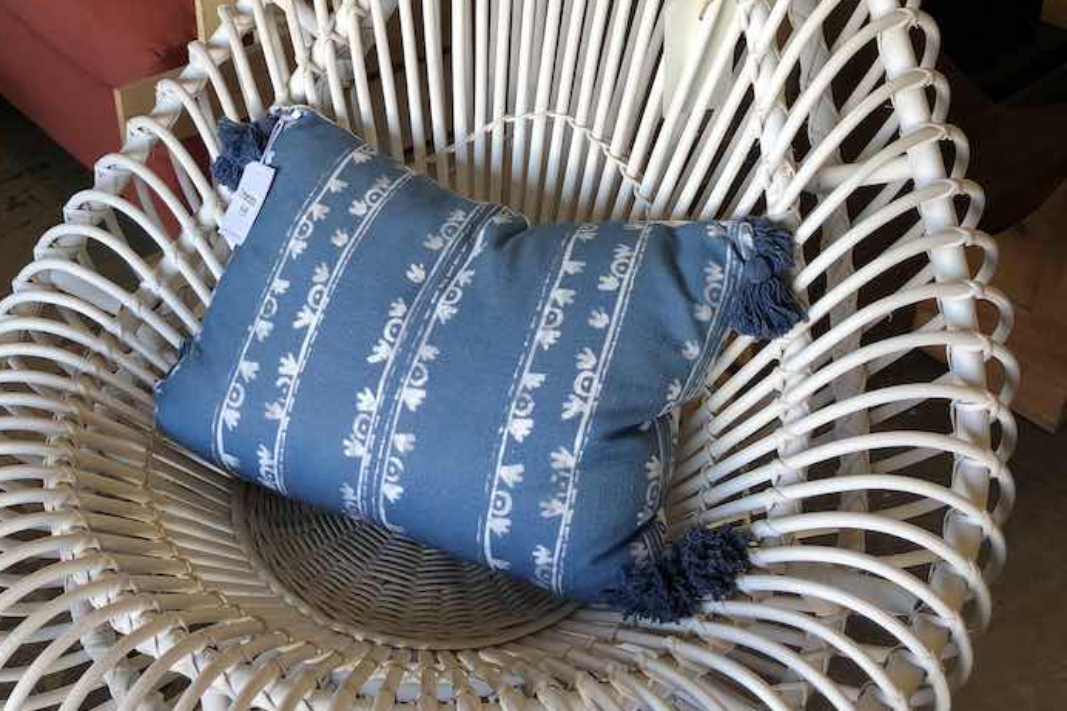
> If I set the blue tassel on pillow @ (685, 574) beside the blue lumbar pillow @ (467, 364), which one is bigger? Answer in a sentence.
Of the two objects, the blue tassel on pillow @ (685, 574) and the blue lumbar pillow @ (467, 364), the larger is the blue lumbar pillow.
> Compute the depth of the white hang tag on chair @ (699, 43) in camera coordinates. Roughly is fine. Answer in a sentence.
The white hang tag on chair @ (699, 43) appears at a camera distance of 1.7 m.
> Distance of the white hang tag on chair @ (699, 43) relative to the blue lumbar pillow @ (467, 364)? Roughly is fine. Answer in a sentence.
In the real scene, the blue lumbar pillow @ (467, 364) and the white hang tag on chair @ (699, 43) are separated by 0.3 m, point to point.
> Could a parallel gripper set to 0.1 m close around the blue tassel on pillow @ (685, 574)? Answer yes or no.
Yes
